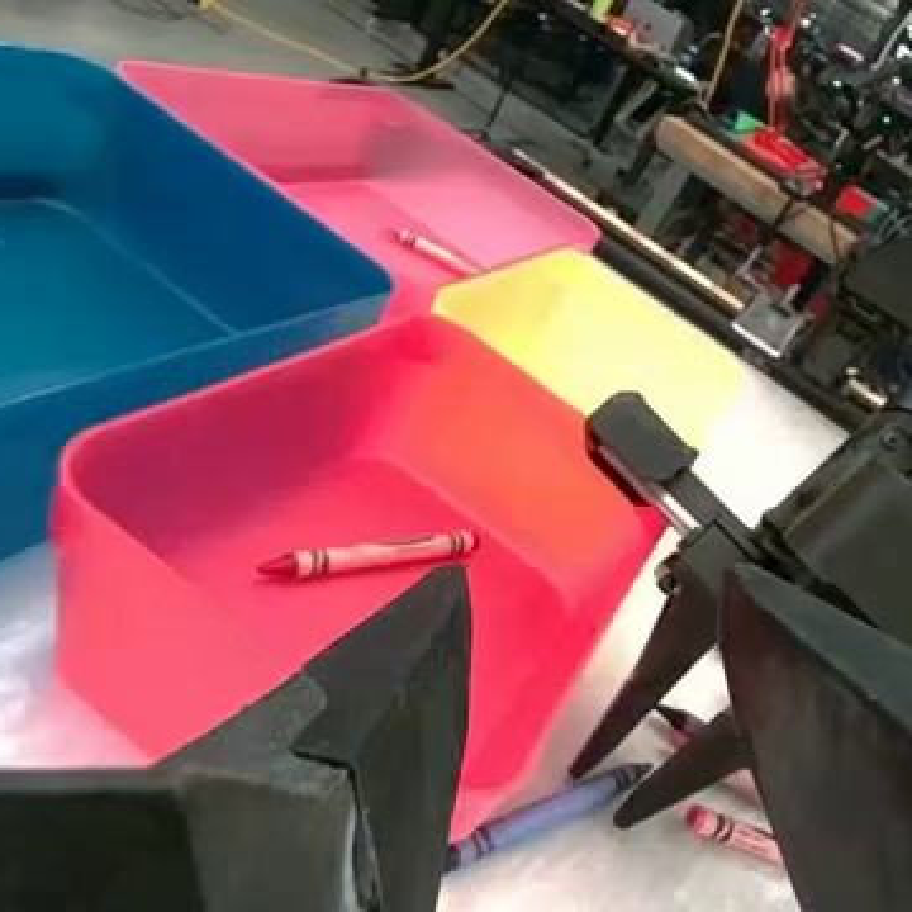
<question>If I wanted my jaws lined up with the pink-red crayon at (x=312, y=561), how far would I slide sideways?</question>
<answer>In the left-right direction, the pink-red crayon at (x=312, y=561) is displaced from the claw by 8.2 cm left.</answer>
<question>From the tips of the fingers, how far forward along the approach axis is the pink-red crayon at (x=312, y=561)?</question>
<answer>The axial distance from the jaws to the pink-red crayon at (x=312, y=561) is 16.0 cm.</answer>
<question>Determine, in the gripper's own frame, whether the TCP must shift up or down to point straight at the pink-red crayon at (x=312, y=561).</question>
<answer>In the end effector's frame, the vertical direction toward the pink-red crayon at (x=312, y=561) is down.</answer>
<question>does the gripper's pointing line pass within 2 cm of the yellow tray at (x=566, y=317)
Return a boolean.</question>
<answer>False</answer>
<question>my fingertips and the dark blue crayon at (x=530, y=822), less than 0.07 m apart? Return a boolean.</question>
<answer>False</answer>
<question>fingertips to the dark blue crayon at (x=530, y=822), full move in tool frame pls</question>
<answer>The fingertips will meet the dark blue crayon at (x=530, y=822) after a gripper-frame move of 0.7 cm left, 13.1 cm down and 10.0 cm forward.</answer>
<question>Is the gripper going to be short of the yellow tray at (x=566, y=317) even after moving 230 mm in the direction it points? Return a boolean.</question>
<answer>True</answer>
